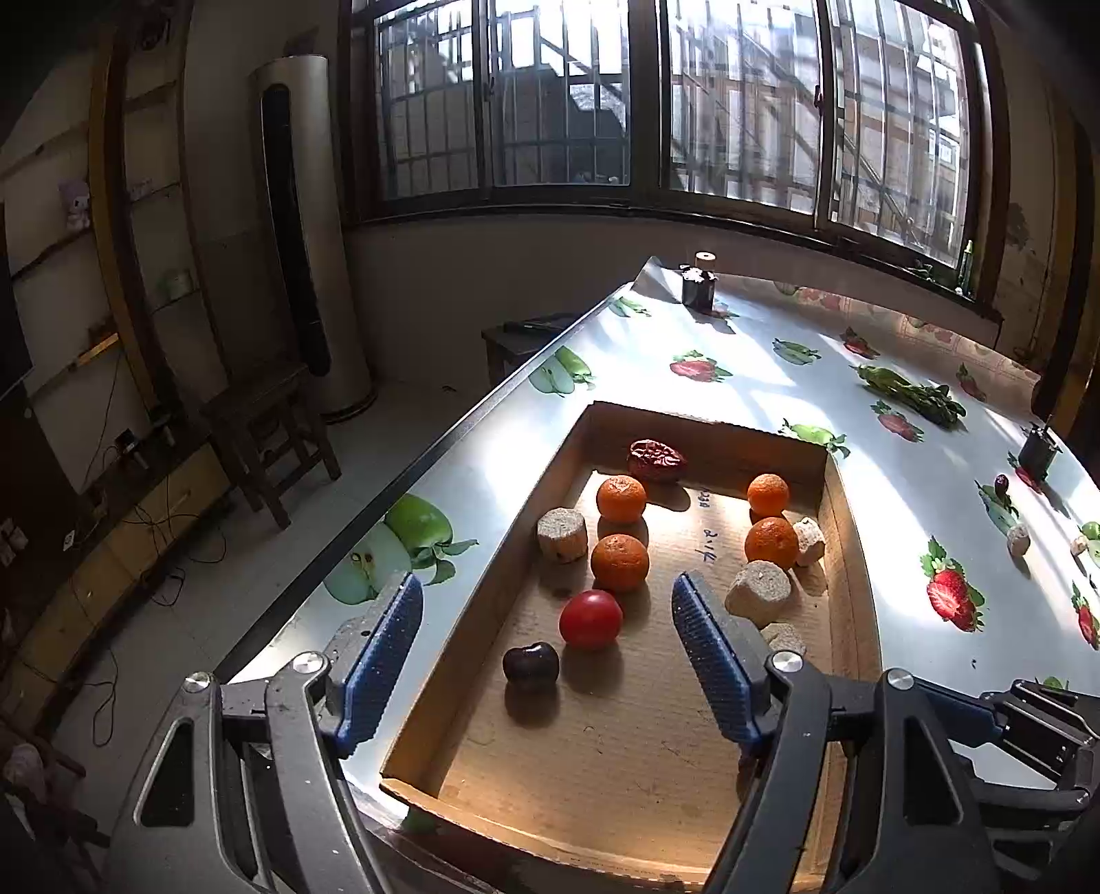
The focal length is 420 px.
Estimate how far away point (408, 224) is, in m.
1.52
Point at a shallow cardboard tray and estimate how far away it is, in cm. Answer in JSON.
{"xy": [612, 774], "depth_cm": 15.3}
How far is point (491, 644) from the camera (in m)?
0.21
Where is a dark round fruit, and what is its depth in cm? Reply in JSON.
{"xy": [533, 666], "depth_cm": 18.2}
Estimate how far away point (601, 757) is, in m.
0.16
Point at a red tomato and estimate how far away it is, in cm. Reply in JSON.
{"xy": [590, 622], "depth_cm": 19.6}
